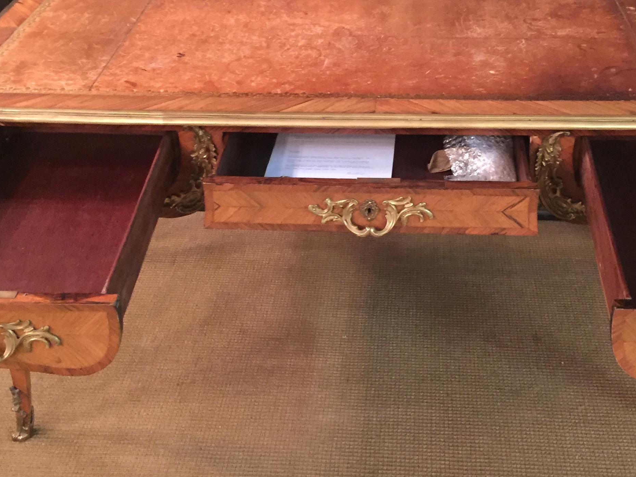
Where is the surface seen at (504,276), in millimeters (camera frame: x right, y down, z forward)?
(432, 87, 1815)

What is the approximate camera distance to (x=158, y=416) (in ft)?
5.06

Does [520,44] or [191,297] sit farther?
[191,297]

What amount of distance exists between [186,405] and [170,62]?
664 millimetres

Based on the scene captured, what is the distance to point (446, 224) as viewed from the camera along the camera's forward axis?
119 cm

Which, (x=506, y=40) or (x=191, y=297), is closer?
(x=506, y=40)

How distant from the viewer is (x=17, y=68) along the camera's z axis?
1296 mm

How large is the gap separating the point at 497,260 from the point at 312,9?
76cm

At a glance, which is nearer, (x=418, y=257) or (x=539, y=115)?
(x=539, y=115)

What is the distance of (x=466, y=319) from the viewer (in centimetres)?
171

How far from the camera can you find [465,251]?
1893 mm

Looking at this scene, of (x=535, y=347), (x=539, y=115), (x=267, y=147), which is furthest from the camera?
(x=535, y=347)

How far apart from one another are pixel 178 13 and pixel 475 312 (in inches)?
34.5

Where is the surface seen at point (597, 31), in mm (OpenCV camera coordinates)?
(490, -363, 1342)

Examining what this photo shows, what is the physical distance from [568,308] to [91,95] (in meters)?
1.09

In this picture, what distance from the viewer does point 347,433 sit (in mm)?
1488

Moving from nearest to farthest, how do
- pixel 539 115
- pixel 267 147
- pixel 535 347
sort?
1. pixel 539 115
2. pixel 267 147
3. pixel 535 347

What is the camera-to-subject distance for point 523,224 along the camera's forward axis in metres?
1.17

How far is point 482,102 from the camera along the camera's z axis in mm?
1155

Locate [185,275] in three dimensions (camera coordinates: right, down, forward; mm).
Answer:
(-305, 85, 1867)

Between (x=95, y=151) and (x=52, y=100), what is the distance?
0.26 metres

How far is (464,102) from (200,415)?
791 millimetres

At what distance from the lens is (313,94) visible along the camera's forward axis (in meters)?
1.19
